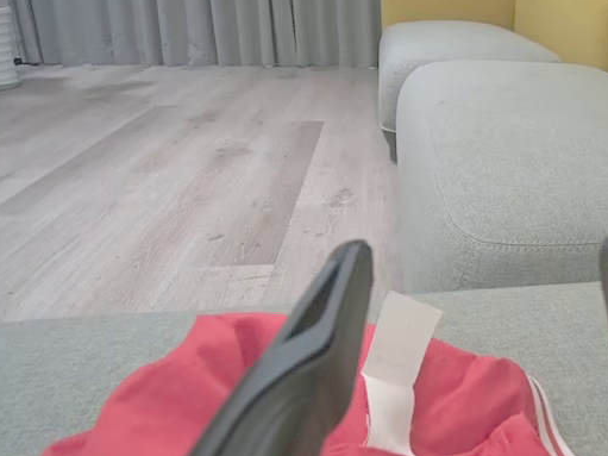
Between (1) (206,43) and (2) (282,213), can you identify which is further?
(1) (206,43)

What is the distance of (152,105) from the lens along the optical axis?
2.697 meters

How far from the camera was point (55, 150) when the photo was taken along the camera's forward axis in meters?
2.103

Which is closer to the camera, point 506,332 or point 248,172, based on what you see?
point 506,332

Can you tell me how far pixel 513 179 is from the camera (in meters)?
0.623

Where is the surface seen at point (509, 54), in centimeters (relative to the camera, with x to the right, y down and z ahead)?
(59.6, -52.2, 163.7)

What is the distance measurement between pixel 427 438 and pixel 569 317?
0.522 feet

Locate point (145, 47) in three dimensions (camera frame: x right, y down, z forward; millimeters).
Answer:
(-856, -1021, 3620)

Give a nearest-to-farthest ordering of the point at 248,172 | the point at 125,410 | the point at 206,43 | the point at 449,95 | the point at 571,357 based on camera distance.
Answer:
the point at 125,410 → the point at 571,357 → the point at 449,95 → the point at 248,172 → the point at 206,43

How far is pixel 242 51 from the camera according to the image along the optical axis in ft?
11.716

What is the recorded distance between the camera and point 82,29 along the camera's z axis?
361.0 centimetres

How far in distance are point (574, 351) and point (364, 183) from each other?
4.471 ft

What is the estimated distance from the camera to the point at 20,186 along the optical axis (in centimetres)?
181.4

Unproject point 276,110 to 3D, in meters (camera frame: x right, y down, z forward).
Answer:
(-0.103, -0.484, 2.514)

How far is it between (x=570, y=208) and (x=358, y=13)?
3.122m

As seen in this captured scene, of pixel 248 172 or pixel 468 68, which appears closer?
pixel 468 68

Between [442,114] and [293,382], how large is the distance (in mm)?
923

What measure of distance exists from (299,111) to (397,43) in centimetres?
65.4

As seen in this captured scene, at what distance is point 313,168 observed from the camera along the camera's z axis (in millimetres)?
1811

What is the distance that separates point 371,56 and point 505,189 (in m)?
3.028

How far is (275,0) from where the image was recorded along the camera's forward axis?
11.294ft

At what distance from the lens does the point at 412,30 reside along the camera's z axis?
2.249m

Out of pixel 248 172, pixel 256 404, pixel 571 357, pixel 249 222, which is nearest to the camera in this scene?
pixel 256 404
